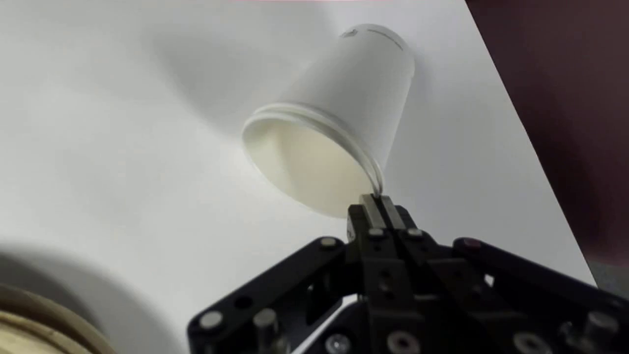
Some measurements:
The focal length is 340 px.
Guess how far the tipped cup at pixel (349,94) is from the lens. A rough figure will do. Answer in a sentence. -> The camera sees the tipped cup at pixel (349,94) at a depth of 164 millimetres.
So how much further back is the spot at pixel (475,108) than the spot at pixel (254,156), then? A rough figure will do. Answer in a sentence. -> The spot at pixel (475,108) sits deeper in the scene than the spot at pixel (254,156), by 107 millimetres.
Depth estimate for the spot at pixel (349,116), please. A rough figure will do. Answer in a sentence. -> Seen from the camera, the spot at pixel (349,116) lies at a depth of 155 millimetres.
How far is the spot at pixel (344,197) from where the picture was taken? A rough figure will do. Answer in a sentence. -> The picture puts the spot at pixel (344,197) at a depth of 199 millimetres.
